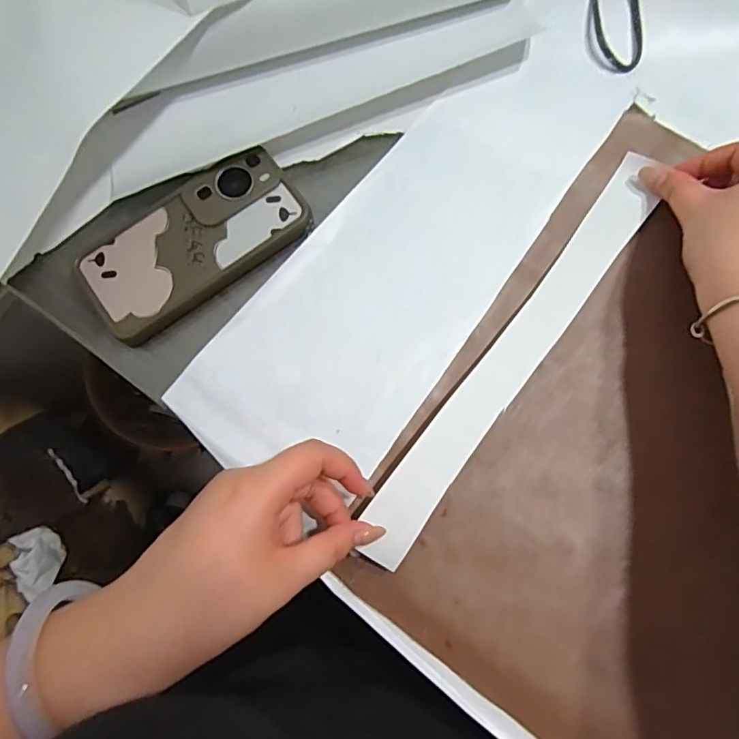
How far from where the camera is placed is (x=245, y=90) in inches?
16.36

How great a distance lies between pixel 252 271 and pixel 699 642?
37.6cm

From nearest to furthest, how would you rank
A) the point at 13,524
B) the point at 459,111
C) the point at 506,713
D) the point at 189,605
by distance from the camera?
1. the point at 189,605
2. the point at 506,713
3. the point at 459,111
4. the point at 13,524

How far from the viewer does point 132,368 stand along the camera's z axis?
1.257ft

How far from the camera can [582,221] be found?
39.3cm

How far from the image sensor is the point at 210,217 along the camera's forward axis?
0.388 meters

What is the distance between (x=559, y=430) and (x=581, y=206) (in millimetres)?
166

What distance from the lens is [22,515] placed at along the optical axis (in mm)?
702

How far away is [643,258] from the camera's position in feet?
1.266

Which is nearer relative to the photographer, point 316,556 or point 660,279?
point 316,556

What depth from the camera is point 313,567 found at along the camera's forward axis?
0.980 ft

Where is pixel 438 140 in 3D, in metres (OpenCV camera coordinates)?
(0.052, -0.173, 0.410)

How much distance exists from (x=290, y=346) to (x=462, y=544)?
174mm

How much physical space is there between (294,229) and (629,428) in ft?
0.883

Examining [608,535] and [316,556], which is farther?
[608,535]

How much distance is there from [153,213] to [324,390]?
17.9 centimetres

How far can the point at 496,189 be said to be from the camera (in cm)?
40.7

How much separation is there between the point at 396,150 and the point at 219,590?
32.1 centimetres

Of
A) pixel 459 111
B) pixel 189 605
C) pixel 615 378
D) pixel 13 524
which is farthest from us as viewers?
pixel 13 524

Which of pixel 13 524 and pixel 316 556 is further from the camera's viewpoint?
pixel 13 524

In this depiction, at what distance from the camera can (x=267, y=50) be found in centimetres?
40.6

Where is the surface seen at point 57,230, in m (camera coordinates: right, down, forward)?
(-0.232, -0.104, 0.403)

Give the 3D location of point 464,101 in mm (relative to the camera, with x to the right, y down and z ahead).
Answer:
(73, -206, 417)
